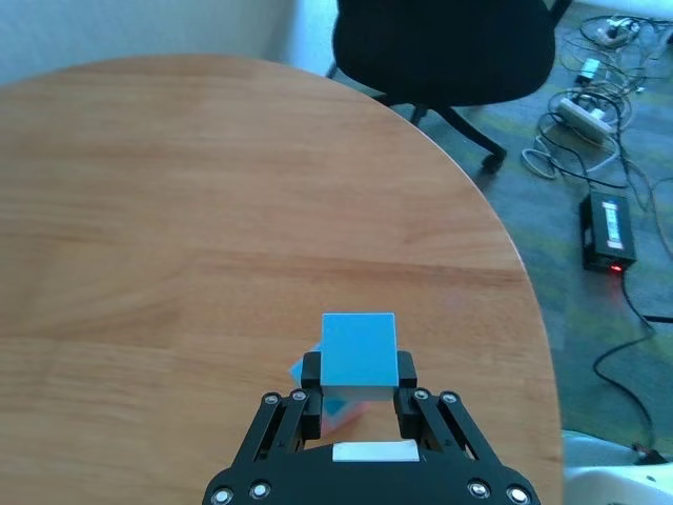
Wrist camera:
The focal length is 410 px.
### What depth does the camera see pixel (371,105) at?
approximately 38.0 centimeters

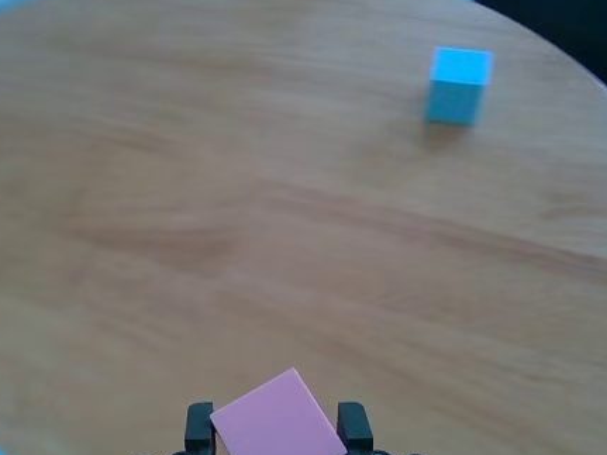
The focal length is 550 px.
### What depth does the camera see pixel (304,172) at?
approximately 33.4 centimeters

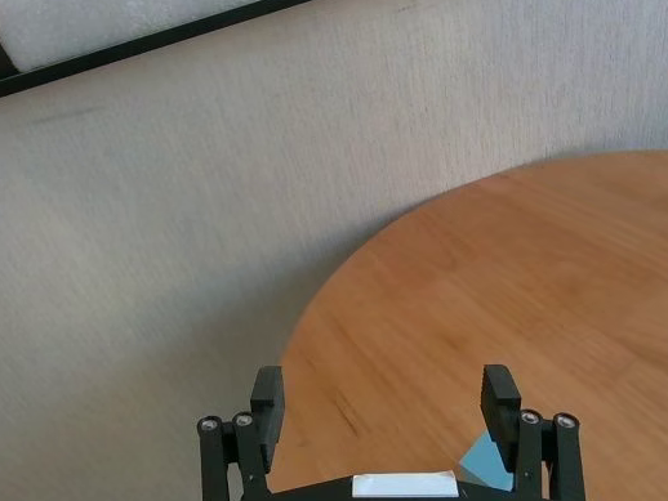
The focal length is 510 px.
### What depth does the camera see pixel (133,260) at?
approximately 53.8 centimeters

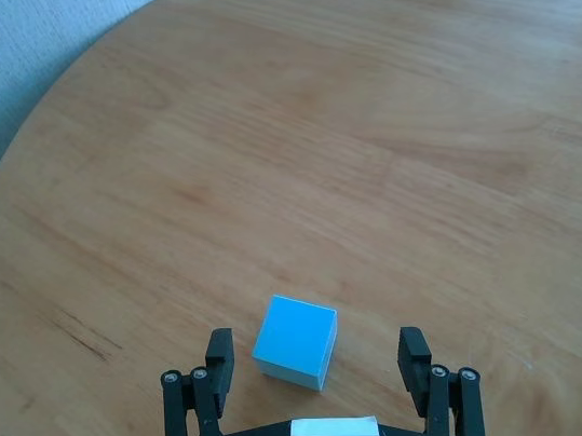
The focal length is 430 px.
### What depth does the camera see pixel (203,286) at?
approximately 23.3 centimeters

